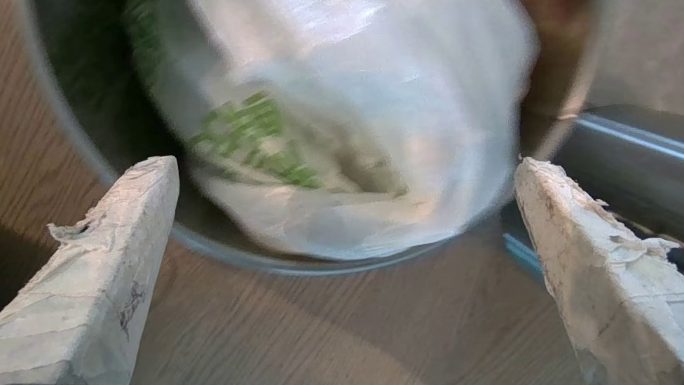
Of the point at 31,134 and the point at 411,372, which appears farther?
the point at 411,372

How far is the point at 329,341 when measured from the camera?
1.763 feet

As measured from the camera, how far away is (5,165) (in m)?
0.426

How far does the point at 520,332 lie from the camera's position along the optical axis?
0.578 meters

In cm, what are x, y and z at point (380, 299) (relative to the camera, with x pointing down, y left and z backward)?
(12.5, -4.3, -53.3)

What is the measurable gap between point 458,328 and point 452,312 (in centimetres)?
2.5

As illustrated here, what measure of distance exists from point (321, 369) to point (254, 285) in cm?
14.1

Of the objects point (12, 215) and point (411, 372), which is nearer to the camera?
point (12, 215)

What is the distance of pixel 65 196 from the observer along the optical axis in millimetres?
443

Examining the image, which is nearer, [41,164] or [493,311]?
[41,164]

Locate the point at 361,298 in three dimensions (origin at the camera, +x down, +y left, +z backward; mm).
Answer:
(124, -21, -529)

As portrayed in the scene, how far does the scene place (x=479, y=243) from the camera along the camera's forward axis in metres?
0.535

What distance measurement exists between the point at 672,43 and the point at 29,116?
2.177ft

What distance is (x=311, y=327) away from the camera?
0.528m

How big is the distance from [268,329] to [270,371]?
0.057m

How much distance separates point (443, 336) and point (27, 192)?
492 mm

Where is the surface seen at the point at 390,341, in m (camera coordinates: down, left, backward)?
(0.180, -0.058, -0.551)

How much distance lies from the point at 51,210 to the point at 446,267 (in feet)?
1.426

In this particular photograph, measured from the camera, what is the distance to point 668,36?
502mm

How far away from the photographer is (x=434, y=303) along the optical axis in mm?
547

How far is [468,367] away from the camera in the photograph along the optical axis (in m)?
0.581
